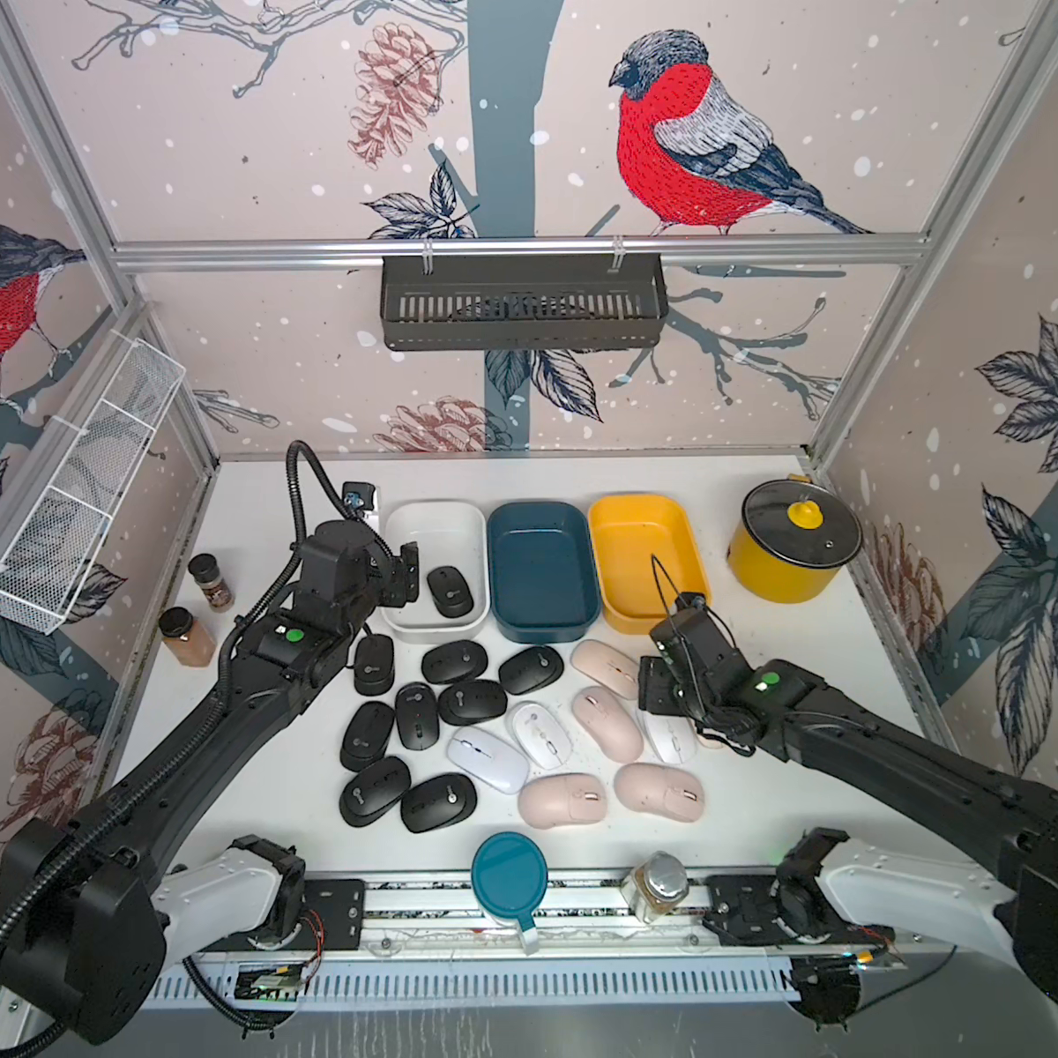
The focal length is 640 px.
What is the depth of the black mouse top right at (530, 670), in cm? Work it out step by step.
True size ≈ 10.1 cm
Endpoints: (497, 681), (563, 659)
Size in the image = sqrt((563 - 497)^2 + (681 - 659)^2) = 70 px
Depth = focal length * true size / size in the image = 640 * 10.1 / 70 = 92.3 cm
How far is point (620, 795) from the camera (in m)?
0.834
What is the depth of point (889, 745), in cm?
51.1
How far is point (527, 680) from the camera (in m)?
0.922
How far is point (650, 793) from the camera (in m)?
0.808
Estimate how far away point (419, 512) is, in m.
1.068
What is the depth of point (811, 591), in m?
1.022
